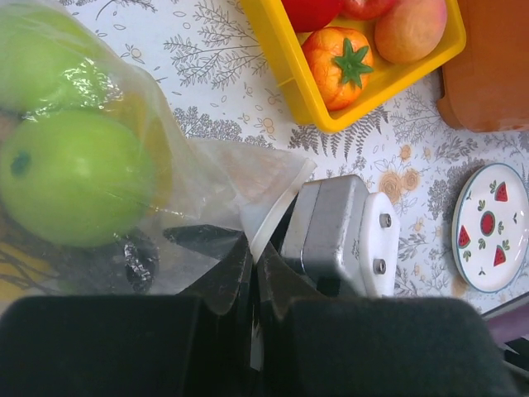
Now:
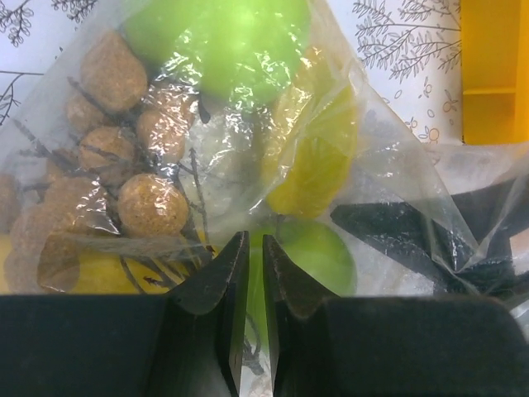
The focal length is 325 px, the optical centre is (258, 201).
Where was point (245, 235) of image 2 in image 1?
moved
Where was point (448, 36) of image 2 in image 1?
[252, 51]
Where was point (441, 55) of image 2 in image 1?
[251, 64]
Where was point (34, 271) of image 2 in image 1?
out of view
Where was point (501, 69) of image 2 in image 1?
[285, 65]
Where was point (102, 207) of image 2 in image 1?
out of view
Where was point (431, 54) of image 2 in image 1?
[242, 65]
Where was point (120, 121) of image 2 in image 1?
out of view
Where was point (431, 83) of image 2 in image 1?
[250, 85]
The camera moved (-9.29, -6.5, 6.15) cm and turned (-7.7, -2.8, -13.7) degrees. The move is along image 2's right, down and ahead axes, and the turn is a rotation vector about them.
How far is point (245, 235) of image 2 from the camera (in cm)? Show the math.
In image 1: it moved, so can't triangulate
Depth by eye ≈ 14.1 cm
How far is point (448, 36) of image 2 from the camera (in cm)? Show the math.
In image 1: (252, 51)
Lens distortion: small
Without the rotation = (252, 51) rotated by (7.7, 2.8, 13.7) degrees = (312, -1)
Shift in x = 312 - 448 = -136 px
Pixels from centre = 312 - 258 = 54 px
Depth = (focal length * move right - pixels from centre * move ahead) / shift = (325 * (-9.29) - 54 * 6.15) / (-136) = (-3019.25 - 332.1) / (-136) = -3351.35 / (-136) = 24.6 cm
